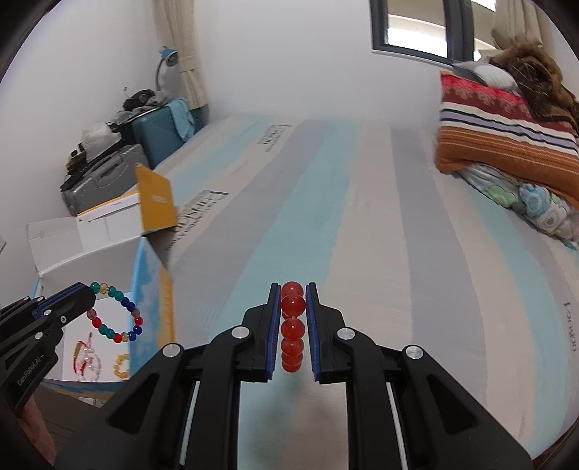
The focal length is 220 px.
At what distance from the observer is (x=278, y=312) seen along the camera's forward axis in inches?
3.90

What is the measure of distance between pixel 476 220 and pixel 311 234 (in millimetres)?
483

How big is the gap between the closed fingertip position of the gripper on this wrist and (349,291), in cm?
24.4

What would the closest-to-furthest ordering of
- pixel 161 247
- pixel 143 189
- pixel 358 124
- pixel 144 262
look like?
pixel 144 262 < pixel 143 189 < pixel 161 247 < pixel 358 124

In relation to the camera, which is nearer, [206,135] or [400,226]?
[400,226]

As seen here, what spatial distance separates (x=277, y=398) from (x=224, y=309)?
6.54 inches

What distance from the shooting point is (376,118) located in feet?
3.193

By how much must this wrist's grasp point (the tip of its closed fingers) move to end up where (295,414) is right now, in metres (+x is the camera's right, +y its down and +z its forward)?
(-0.002, 0.188, 0.083)

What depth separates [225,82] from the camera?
3.346 feet

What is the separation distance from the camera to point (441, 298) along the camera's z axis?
1.045 ft

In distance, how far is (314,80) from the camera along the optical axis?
0.931 meters

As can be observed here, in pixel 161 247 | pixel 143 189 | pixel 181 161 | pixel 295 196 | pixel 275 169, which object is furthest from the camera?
pixel 181 161

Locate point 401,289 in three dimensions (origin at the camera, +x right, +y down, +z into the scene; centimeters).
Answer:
(18.2, 9.2, 34.5)

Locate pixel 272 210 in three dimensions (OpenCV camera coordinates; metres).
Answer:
(-0.056, -0.060, 0.538)

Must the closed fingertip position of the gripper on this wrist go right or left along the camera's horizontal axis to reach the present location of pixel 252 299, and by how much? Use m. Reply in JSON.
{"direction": "left", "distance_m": 0.071}

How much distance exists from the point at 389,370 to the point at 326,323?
3.3 centimetres

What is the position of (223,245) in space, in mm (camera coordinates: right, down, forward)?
(-152, 20, 448)

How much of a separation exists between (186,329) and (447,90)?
1079 mm

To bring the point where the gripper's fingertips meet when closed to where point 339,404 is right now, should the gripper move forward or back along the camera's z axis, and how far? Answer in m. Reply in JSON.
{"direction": "forward", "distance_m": 0.089}

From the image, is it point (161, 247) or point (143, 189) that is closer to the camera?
point (143, 189)

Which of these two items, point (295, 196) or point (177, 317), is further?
point (295, 196)

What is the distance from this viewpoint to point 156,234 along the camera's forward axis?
0.484 metres

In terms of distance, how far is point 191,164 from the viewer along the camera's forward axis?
0.793m

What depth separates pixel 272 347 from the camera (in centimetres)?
7.3

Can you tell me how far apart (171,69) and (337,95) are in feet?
3.360

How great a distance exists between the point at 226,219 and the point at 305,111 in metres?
0.847

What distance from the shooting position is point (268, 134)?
37.16 inches
